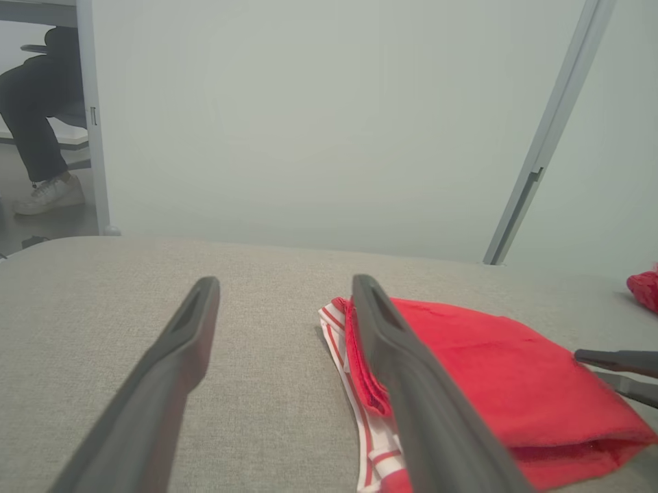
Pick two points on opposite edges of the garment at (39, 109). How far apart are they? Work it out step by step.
Physical span ≈ 50.7 cm
Edges: (34, 56), (46, 179)
Apparent span = √((46 − 34)² + (179 − 56)²) = 124 px
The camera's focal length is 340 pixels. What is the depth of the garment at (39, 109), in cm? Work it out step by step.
Depth = focal length × physical span / apparent span = 340 × 50.7 / 124 = 139.0 cm
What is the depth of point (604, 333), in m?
0.392
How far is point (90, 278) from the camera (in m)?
0.375
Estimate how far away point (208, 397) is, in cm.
24.7
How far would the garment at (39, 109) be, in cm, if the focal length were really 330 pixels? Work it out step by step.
Depth = focal length × physical span / apparent span = 330 × 50.7 / 124 = 134.9 cm
